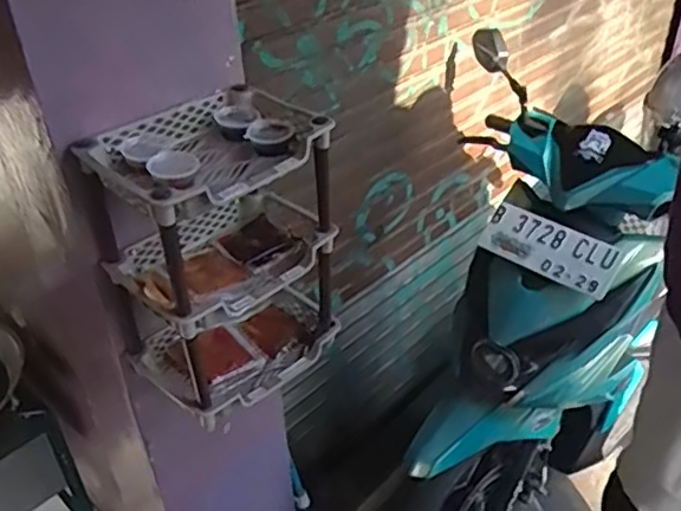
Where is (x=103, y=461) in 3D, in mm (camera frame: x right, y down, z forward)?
(-587, 511, 1677)

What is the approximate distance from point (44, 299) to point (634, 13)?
5.938 ft

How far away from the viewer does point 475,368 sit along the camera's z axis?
1.28 m

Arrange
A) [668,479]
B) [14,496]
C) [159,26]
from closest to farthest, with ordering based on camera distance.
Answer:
1. [159,26]
2. [668,479]
3. [14,496]

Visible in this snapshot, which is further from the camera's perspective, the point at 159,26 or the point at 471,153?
the point at 471,153

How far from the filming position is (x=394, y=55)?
1364mm

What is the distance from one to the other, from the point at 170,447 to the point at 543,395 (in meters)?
0.68

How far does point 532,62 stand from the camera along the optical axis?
172.9cm

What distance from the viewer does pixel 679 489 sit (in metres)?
0.86

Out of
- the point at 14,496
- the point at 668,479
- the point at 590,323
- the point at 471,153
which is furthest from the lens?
the point at 471,153

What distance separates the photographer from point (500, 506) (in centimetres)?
143.8

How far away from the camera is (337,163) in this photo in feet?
4.78

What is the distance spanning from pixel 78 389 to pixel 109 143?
869 mm

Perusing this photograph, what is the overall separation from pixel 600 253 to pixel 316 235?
58.6cm

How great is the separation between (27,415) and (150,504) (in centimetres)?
32.2

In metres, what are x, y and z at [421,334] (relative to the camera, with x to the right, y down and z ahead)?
(0.232, 0.225, 1.938)

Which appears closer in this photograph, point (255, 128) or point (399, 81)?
point (255, 128)

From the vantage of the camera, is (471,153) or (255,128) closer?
(255,128)

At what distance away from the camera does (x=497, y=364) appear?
1.25m

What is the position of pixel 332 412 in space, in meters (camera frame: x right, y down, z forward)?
(-0.020, 0.401, 1.731)

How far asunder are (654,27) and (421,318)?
3.940ft

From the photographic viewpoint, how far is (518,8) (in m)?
1.59

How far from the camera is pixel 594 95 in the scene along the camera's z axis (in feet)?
6.83
